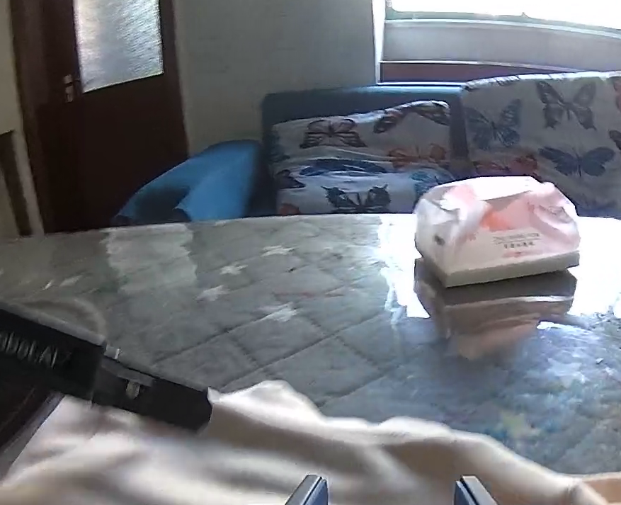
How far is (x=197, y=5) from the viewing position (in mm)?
1948

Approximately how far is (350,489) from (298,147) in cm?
169.7

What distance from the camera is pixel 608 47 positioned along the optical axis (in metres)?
2.206

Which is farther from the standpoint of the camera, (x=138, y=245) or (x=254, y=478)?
(x=138, y=245)

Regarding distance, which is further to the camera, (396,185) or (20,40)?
(20,40)

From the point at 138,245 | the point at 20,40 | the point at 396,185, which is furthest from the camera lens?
the point at 20,40

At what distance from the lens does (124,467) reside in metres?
0.204

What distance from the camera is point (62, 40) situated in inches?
91.38

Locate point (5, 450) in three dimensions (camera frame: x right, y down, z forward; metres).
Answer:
(-0.191, 0.107, 0.266)

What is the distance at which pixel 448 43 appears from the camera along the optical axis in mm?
2375

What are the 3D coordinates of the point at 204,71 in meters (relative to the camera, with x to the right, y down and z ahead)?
(-0.440, -0.747, 2.039)

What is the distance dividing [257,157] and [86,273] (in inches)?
54.17

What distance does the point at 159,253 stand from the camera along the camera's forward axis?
0.529 m

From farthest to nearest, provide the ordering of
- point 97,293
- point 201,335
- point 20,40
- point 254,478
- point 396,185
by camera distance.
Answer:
point 20,40 → point 396,185 → point 97,293 → point 201,335 → point 254,478

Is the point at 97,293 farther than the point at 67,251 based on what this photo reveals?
No

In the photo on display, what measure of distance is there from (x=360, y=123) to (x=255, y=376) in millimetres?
1575

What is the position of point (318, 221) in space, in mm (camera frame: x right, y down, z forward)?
(9, -33, 559)

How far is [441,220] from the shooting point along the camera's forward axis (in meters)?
0.395

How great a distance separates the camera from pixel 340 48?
76.22 inches

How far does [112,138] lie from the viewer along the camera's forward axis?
237.6 centimetres

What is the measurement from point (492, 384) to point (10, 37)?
2.672m

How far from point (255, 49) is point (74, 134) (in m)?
1.060

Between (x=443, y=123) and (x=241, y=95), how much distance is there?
80.6 centimetres
